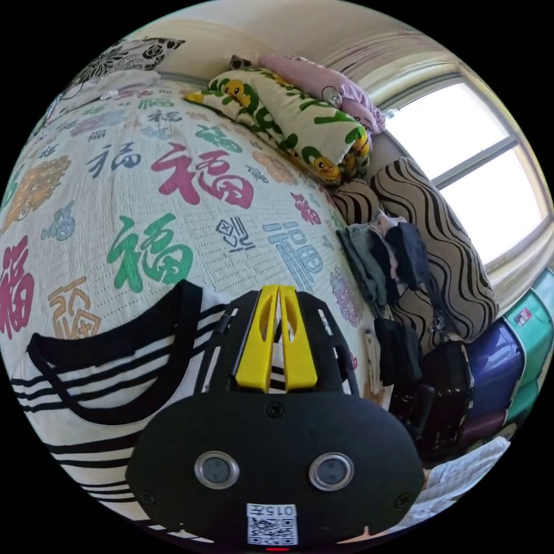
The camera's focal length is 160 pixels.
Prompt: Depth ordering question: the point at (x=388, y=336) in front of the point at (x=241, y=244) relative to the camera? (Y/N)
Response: N

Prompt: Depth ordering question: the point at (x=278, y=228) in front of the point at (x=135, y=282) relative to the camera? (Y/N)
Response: N

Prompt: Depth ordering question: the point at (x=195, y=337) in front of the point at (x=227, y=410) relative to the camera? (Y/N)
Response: N

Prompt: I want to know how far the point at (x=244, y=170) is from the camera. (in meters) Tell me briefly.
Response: The distance between the lens and the point at (x=244, y=170) is 0.370m.

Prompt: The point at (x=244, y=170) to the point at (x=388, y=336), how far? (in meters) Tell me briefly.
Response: The distance of the point at (x=244, y=170) from the point at (x=388, y=336) is about 0.619m.

